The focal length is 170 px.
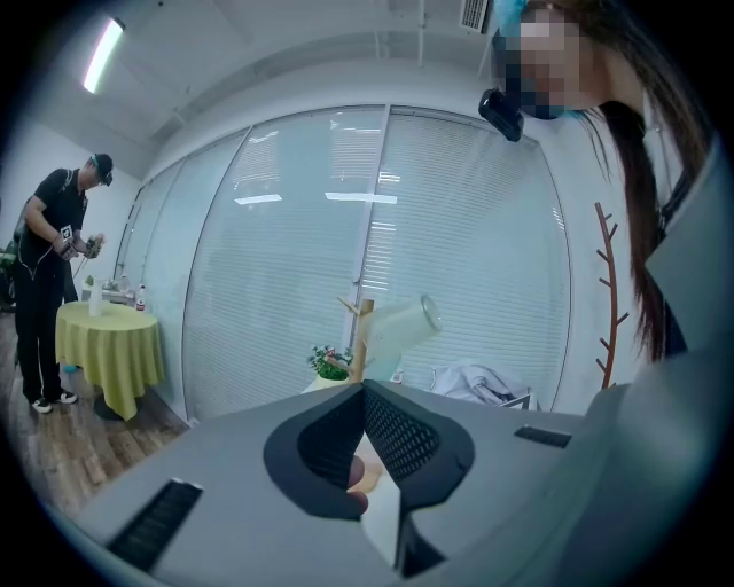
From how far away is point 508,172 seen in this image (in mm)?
727

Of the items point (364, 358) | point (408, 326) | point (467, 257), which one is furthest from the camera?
point (467, 257)

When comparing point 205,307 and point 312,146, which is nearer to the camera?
point 205,307

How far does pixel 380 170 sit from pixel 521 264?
32.95 inches

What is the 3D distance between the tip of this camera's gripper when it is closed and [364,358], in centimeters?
15.7

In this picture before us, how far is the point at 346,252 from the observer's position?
2.410 feet

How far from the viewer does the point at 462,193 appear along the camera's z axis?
2.398 feet

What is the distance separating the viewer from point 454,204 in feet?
2.381

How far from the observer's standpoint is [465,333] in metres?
0.638

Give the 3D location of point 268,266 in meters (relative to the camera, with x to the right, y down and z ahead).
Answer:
(-0.476, -0.128, 0.767)

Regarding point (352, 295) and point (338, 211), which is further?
point (338, 211)

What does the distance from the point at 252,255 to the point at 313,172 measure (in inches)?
22.11

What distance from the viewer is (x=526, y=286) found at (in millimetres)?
631

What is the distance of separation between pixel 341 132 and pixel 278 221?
0.737 m

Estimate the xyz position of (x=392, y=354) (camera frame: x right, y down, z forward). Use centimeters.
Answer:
(3.6, 8.7, 23.4)

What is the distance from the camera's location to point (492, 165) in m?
0.743

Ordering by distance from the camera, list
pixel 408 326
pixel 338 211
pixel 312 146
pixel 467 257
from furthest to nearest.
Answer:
pixel 312 146 > pixel 338 211 > pixel 467 257 > pixel 408 326

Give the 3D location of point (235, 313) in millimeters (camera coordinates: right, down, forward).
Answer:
(-667, 105, 751)

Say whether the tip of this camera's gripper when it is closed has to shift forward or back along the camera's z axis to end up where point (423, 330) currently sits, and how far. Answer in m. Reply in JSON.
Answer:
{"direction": "forward", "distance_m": 0.096}

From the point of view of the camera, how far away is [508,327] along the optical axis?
24.28 inches

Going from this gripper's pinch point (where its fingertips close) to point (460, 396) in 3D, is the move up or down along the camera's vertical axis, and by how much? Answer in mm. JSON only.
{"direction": "down", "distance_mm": 291}

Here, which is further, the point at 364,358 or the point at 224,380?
the point at 224,380

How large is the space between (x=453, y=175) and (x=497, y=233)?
376 millimetres

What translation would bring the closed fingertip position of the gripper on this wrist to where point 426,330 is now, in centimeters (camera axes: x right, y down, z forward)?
(6.4, -0.7, 9.4)

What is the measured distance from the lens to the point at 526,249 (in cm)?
65.5

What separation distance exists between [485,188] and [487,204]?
0.109 meters

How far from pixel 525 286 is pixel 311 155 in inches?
53.37
